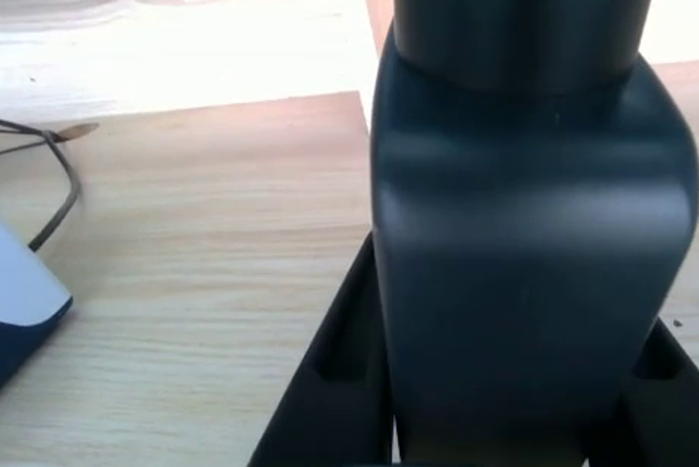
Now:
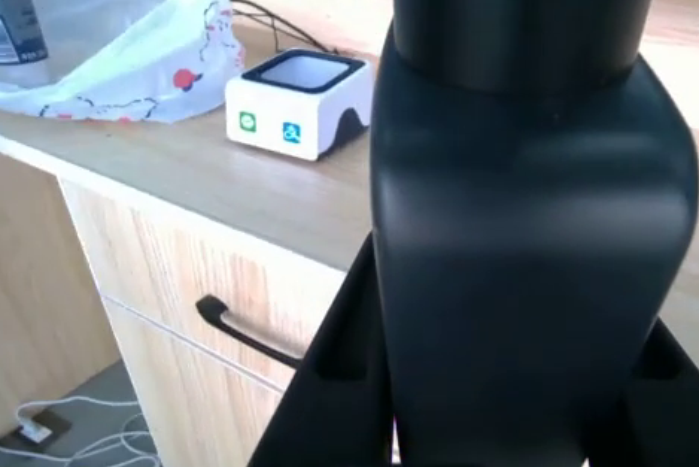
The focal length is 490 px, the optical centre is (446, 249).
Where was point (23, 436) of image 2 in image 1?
out of view
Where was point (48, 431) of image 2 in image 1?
out of view
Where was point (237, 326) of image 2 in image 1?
out of view
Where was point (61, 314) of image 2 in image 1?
out of view
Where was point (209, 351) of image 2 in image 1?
out of view
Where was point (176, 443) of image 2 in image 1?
out of view
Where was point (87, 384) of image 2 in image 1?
out of view
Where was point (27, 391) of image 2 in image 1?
out of view
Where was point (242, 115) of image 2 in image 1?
out of view
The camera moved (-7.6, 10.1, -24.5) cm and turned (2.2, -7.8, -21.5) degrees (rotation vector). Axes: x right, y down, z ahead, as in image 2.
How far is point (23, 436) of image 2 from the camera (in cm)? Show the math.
Match in image 1: out of view, so can't triangulate
Depth by eye ≈ 123.4 cm
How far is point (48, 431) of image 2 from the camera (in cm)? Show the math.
Match in image 1: out of view, so can't triangulate
Depth by eye ≈ 124.2 cm
